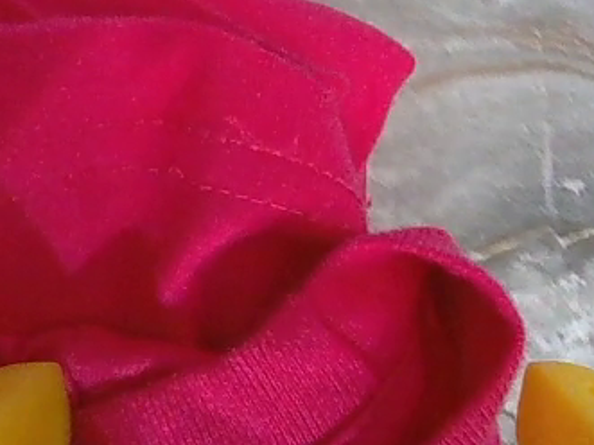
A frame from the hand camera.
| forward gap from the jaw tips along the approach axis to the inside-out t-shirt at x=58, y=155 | 2.1 cm |
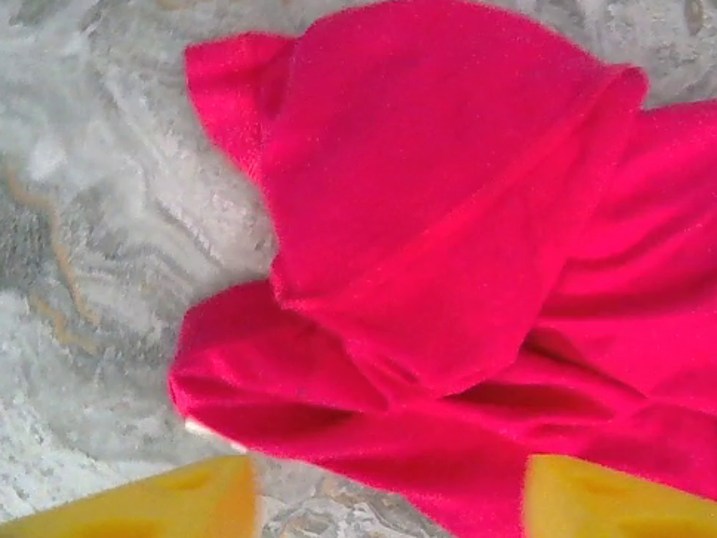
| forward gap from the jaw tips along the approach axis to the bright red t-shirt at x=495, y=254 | 10.4 cm |
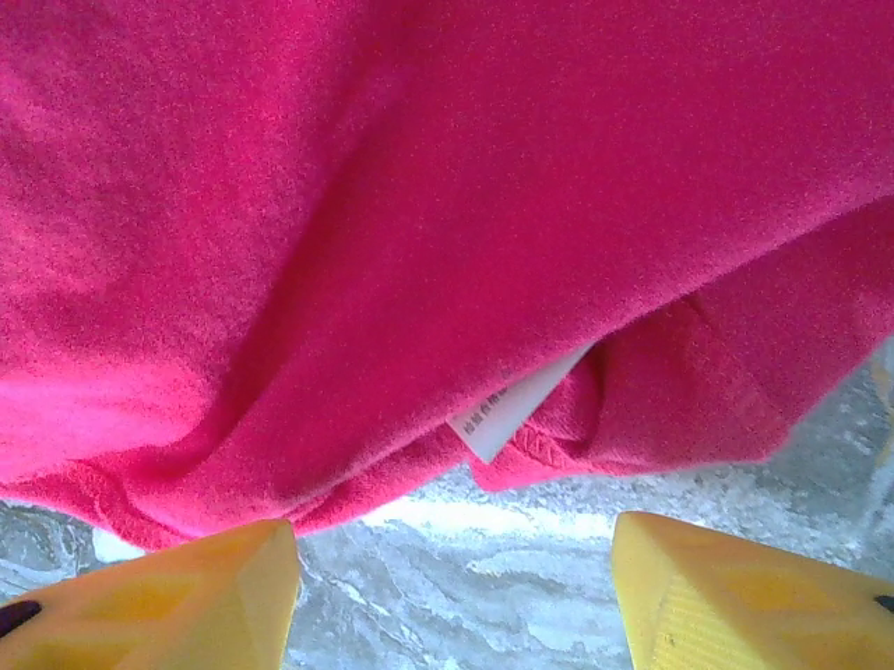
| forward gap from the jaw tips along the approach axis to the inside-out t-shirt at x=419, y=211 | 2.5 cm |
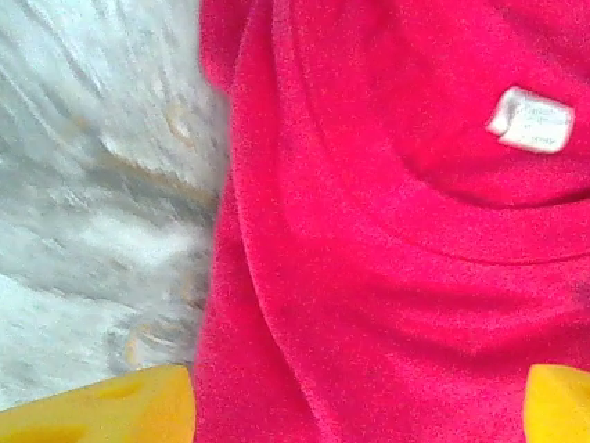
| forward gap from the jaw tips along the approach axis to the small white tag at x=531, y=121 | 11.8 cm |
